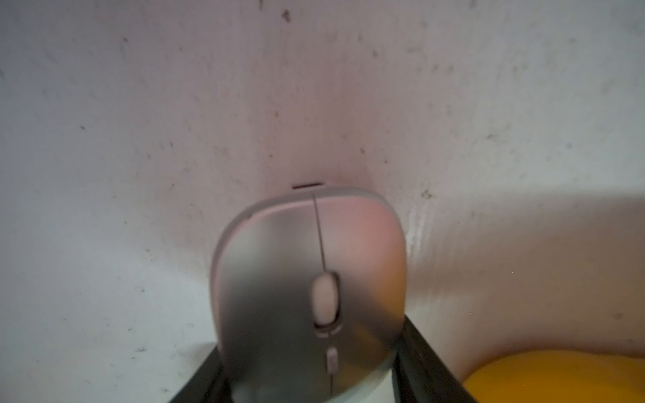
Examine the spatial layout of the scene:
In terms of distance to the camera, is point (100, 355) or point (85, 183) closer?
point (85, 183)

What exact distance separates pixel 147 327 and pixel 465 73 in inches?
6.90

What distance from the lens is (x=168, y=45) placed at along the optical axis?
6.5 centimetres

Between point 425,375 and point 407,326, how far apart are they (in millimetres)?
19

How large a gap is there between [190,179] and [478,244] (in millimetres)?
108

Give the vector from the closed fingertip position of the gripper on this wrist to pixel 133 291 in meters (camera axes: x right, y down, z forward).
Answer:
(-0.092, -0.008, 0.014)

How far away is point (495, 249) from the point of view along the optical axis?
84mm

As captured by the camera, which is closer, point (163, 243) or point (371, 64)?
point (371, 64)

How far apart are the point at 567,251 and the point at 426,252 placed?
0.05m

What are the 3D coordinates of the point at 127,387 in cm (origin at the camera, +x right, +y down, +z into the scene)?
(-12.9, 11.7, 14.8)

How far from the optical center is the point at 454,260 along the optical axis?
88 mm

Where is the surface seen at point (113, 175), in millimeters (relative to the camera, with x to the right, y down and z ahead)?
(-79, -8, 84)

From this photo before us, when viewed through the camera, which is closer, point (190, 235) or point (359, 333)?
point (359, 333)

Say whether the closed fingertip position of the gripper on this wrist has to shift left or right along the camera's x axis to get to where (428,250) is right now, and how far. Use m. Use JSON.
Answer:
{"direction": "right", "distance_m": 0.040}

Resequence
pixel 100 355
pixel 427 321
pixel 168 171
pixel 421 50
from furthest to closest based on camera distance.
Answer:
pixel 100 355, pixel 427 321, pixel 168 171, pixel 421 50

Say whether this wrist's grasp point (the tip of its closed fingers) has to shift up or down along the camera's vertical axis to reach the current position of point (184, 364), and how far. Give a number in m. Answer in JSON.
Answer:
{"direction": "down", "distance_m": 0.041}

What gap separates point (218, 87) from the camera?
0.225 ft

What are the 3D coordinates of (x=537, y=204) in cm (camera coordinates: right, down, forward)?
(7.1, 0.2, 7.5)

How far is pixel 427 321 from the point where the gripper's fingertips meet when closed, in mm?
47

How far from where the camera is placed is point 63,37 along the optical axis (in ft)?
0.22

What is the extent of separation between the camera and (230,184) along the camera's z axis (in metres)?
0.08

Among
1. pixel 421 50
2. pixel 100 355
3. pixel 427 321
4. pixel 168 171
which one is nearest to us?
pixel 421 50

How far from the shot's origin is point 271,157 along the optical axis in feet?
0.25

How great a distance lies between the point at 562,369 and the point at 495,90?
0.340 ft

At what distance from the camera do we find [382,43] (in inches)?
2.40

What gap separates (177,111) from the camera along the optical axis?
0.238ft
